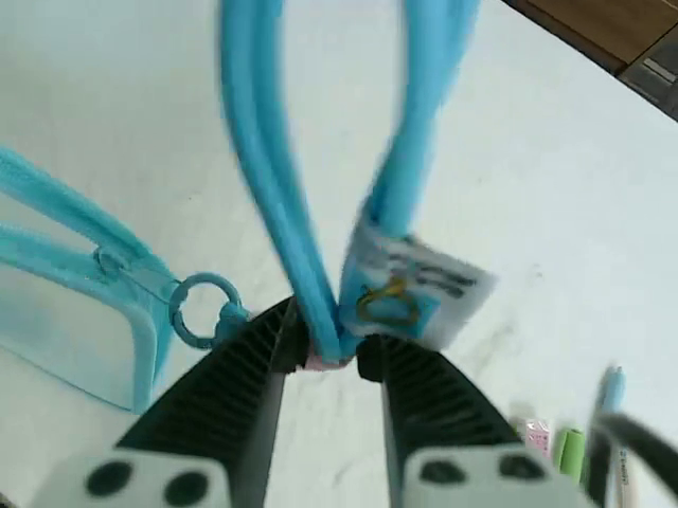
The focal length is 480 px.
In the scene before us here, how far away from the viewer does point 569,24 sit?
1111 mm

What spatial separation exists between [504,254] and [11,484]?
14.23 inches

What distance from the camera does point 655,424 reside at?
0.341m

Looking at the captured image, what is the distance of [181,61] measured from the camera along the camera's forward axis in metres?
0.365

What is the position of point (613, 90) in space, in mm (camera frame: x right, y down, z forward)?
(221, -137, 401)

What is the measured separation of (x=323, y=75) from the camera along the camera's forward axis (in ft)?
1.230

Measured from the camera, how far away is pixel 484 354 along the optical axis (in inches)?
13.36

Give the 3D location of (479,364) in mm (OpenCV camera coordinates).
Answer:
(92, 78, 337)

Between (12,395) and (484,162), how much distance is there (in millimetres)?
366

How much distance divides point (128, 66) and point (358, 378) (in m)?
0.286

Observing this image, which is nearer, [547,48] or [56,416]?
[56,416]

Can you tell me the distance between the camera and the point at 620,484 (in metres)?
0.327

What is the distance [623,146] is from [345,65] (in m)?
0.234

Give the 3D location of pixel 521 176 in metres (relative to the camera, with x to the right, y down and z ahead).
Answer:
(0.135, -0.061, 0.374)

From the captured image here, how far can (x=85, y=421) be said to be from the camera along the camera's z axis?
306mm

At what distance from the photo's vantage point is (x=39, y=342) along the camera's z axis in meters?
0.312

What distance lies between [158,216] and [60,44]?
0.509ft

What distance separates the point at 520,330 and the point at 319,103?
0.228 m

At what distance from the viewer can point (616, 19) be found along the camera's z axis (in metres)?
1.047
